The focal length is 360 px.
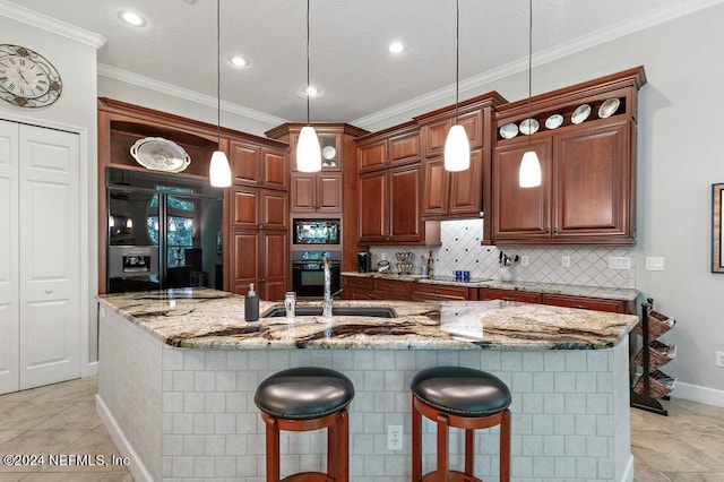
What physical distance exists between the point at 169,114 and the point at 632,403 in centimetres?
492

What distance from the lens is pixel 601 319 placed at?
174cm

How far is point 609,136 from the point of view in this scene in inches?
113

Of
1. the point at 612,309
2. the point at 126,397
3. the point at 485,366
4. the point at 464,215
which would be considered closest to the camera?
the point at 485,366

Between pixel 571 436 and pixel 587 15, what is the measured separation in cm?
317

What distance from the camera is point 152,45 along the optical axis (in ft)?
10.9

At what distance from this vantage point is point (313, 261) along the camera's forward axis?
469 centimetres

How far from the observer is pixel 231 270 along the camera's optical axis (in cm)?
415

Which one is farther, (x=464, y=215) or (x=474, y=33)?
(x=464, y=215)

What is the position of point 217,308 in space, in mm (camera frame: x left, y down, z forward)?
(820, 383, 2039)

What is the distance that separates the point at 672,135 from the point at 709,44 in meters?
0.69

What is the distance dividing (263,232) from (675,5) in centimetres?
439

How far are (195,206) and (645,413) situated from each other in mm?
4369

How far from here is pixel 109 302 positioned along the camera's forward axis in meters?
2.21

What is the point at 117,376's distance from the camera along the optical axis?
2.14 meters

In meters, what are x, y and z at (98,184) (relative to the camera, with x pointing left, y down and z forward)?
(2.43, -0.52, 3.32)

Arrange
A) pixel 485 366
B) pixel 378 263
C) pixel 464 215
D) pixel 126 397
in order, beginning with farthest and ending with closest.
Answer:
pixel 378 263 → pixel 464 215 → pixel 126 397 → pixel 485 366

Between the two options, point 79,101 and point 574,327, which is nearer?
point 574,327

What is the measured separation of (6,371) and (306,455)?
2923mm

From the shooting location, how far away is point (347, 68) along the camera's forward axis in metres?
3.77

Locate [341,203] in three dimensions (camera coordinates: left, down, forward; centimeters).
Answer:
(27, -49, 466)

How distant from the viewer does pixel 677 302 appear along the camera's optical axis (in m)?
2.83

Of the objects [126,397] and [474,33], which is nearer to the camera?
[126,397]
